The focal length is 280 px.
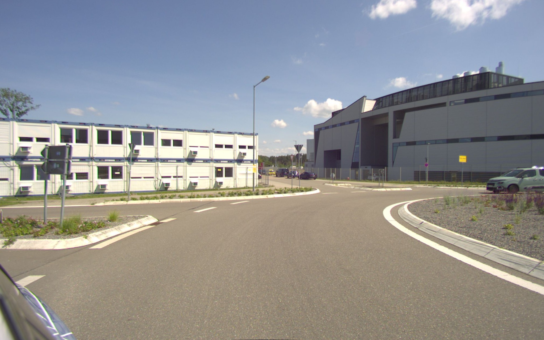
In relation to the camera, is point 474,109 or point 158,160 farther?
point 474,109

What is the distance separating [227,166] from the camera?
91.6ft

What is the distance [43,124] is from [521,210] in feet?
91.0

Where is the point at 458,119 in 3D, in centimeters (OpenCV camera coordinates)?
(3112, -794, 4612)

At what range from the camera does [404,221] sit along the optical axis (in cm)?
771

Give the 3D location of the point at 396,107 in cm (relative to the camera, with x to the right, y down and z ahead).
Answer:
(2490, -1154, 5470)

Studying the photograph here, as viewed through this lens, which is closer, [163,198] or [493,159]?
[163,198]

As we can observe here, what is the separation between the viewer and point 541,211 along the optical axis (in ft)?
24.1

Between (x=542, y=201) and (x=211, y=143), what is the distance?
2343 cm

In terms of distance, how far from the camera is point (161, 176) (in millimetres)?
25103

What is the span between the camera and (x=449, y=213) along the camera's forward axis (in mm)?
8088

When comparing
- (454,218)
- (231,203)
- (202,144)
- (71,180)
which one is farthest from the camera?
(202,144)

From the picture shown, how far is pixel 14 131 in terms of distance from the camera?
20507 millimetres

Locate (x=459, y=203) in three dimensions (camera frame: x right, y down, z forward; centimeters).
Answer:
(682, 120, 1004)

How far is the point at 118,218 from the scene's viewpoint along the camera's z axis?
840cm

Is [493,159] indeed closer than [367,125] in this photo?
Yes

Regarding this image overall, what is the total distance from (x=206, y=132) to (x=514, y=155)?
145ft

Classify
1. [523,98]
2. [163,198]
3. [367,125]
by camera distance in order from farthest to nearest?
[367,125], [523,98], [163,198]

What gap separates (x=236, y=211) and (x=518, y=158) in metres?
48.4

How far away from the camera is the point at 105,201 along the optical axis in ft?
46.6

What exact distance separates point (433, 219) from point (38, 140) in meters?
31.1

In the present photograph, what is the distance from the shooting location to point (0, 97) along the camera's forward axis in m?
77.5

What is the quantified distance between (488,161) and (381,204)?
42.0 metres
